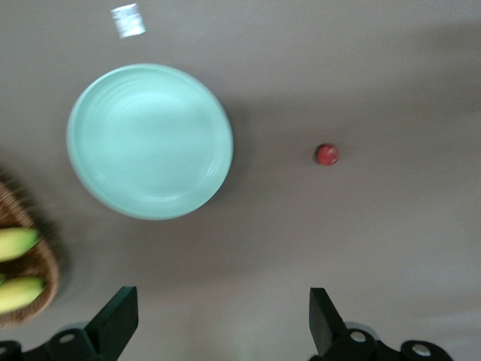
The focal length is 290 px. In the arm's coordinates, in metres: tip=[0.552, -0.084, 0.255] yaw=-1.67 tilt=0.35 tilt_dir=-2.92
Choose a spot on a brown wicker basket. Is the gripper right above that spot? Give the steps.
Brown wicker basket: pixel (39, 262)
Spot straight below the gripper: (213, 154)
Gap right in the image ≈ -0.256 m
Gap up in the image ≈ -0.143 m
Image right, in the arm's axes = (cos(yaw), sin(yaw)) = (cos(-1.67), sin(-1.67)) = (-0.099, -0.995)
Image up, in the arm's axes = (-sin(yaw), cos(yaw)) = (0.995, -0.099)
Move = gap right × image right + gap up × image up = -0.256 × (-0.099, -0.995) + (-0.143) × (0.995, -0.099) = (-0.117, 0.269) m
Target = tip + move = (0.552, -0.084) + (-0.117, 0.269) = (0.435, 0.185) m
Length of the move = √((-0.117)² + 0.269²) = 0.293 m
Lined up (within 0.02 m)? 0.293 ≥ 0.02, so no
